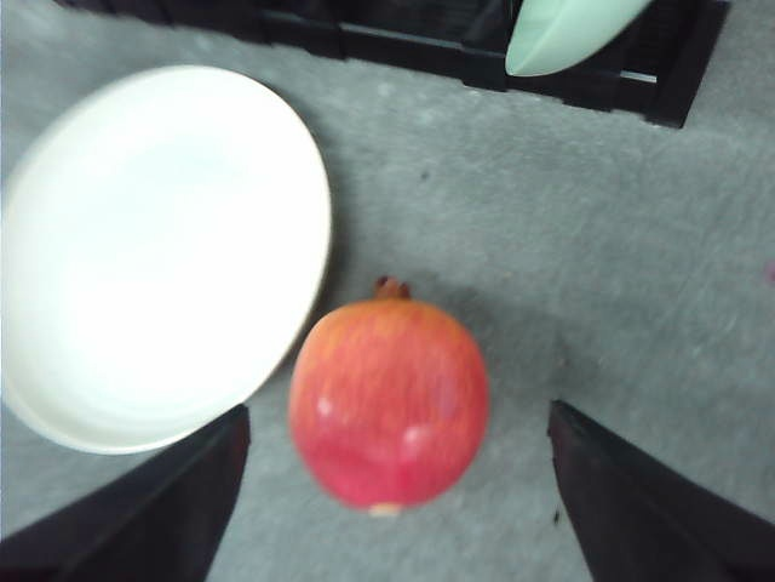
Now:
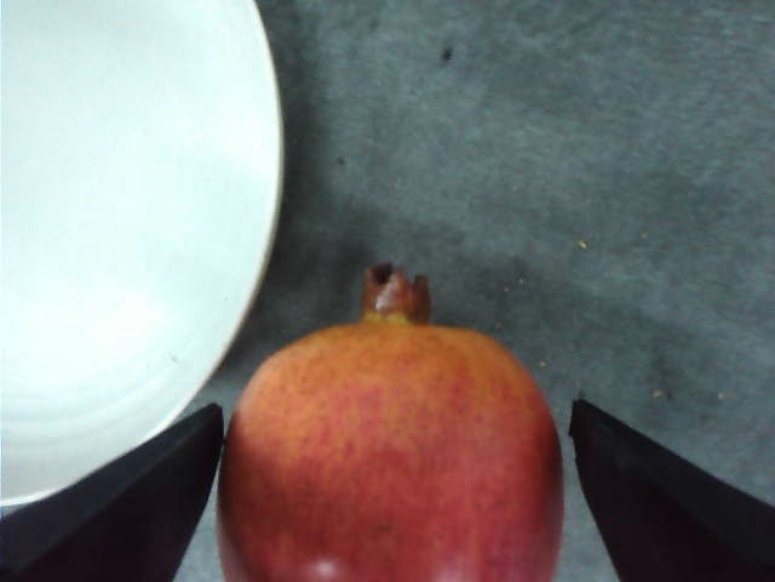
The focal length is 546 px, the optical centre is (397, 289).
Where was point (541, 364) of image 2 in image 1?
[489, 348]
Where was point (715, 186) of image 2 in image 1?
[583, 236]
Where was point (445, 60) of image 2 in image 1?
[423, 178]
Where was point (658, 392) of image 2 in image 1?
[561, 362]
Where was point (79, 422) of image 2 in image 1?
[201, 402]
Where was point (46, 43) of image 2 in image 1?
[199, 184]
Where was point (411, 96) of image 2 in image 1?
[404, 199]
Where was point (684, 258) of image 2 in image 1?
[569, 278]
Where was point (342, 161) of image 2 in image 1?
[365, 237]
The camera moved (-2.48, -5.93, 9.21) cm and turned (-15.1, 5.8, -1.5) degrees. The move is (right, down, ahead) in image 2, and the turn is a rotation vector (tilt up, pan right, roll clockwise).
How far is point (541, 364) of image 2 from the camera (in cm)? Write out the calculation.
In image 1: (489, 348)
Lens distortion: small
With the camera's turn undone = (489, 348) rotated by (15.1, -5.8, 1.5) degrees = (433, 205)
Parallax in y = 205 - 364 = -159 px
Pixels from centre = 205 - 289 = -84 px
Depth = (focal length * move down - pixels from centre * move ahead) / parallax = (546 * (-5.93) - (-84) * 9.21) / (-159) = (-3237.78 - (-773.64)) / (-159) = -2464.14 / (-159) = 15.5 cm
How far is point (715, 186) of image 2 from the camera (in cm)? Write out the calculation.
In image 1: (583, 236)
Lens distortion: small
With the camera's turn undone = (583, 236) rotated by (15.1, -5.8, 1.5) degrees = (535, 92)
Parallax in x = 535 - 715 = -180 px
Pixels from centre = 535 - 397 = 138 px
Depth = (focal length * move right - pixels from centre * move ahead) / parallax = (546 * (-2.48) - 138 * 9.21) / (-180) = (-1354.08 - 1270.98) / (-180) = -2625.06 / (-180) = 14.6 cm
